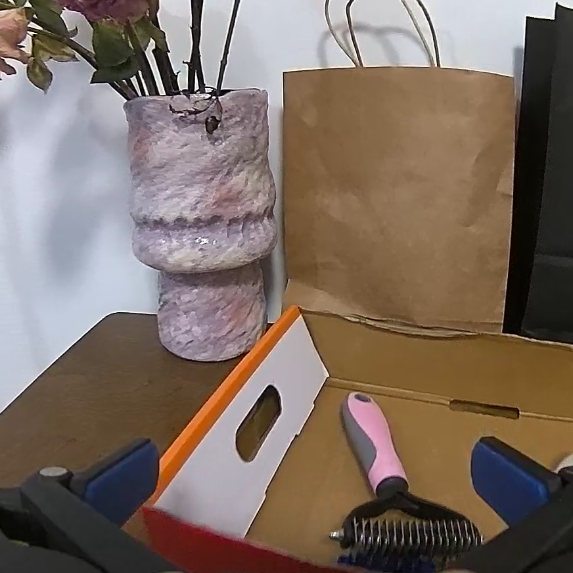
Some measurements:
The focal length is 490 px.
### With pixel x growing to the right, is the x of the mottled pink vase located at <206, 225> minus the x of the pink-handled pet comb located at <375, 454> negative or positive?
negative

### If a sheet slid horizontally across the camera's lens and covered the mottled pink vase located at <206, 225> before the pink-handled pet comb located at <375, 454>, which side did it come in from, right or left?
left

